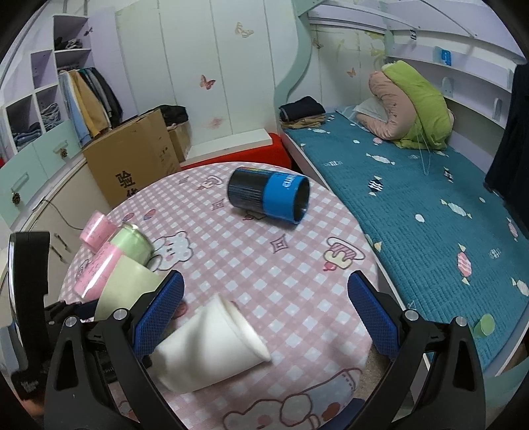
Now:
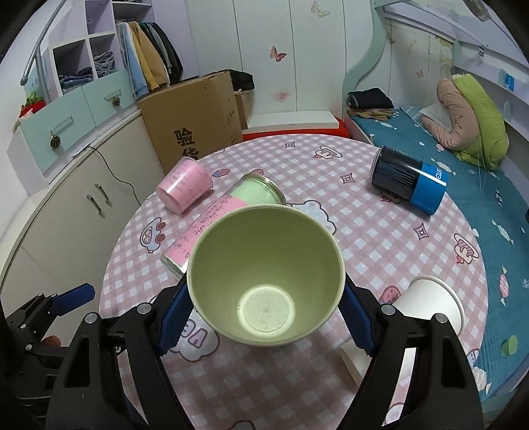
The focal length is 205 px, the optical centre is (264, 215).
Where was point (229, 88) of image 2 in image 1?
[160, 125]
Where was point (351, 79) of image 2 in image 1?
[281, 93]
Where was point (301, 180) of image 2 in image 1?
[179, 214]
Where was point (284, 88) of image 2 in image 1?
[218, 114]
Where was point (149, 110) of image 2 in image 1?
[92, 158]
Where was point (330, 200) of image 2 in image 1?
[195, 229]
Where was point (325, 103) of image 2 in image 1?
[259, 121]
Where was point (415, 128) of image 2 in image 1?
[351, 127]
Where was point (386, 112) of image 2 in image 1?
[318, 118]
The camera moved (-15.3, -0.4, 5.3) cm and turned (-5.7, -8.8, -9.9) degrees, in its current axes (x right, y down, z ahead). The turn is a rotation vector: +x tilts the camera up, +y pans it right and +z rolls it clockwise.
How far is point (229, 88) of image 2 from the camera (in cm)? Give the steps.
In image 1: (160, 125)
Lens distortion: too large to triangulate
Depth by eye ≈ 98.5 cm
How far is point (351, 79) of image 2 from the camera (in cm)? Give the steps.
In image 1: (281, 93)
Lens distortion: too large to triangulate
Depth by eye ≈ 122.8 cm
